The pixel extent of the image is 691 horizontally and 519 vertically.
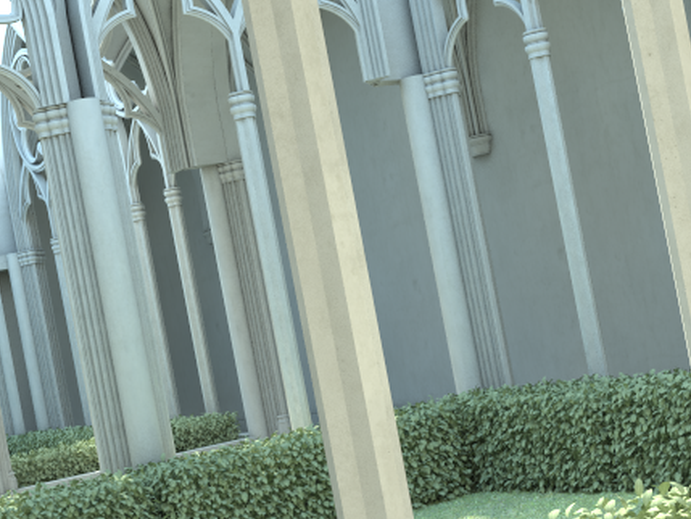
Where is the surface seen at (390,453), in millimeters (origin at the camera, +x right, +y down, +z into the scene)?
(111, 482, 3534)

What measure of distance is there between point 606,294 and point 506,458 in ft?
22.4

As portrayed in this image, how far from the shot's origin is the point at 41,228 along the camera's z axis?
99.1 ft

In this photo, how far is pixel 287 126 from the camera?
357 centimetres

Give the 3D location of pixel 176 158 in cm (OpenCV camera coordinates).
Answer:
(-213, -126, 1794)

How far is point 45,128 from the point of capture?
1219 cm

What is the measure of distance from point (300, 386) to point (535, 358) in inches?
303

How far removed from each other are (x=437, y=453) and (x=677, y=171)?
28.7 ft

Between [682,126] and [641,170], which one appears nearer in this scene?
[682,126]

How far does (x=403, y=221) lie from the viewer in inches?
884

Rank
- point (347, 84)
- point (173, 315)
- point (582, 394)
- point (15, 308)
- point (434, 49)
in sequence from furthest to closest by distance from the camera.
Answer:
point (173, 315) > point (15, 308) > point (347, 84) > point (434, 49) > point (582, 394)

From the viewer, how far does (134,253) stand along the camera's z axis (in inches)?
490

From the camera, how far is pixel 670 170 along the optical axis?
4.25 m

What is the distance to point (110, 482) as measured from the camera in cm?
1133

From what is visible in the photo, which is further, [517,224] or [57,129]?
[517,224]

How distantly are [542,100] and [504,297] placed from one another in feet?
25.8

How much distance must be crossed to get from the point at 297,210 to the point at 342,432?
1.85 feet

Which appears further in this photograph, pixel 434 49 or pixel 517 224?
pixel 517 224

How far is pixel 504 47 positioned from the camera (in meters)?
19.9

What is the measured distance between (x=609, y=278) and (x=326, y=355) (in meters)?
15.6

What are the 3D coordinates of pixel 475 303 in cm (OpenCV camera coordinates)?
(128, 44, 1414)

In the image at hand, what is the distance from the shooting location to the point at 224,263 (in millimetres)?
18091

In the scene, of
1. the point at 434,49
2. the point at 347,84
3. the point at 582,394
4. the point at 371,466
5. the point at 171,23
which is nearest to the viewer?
the point at 371,466
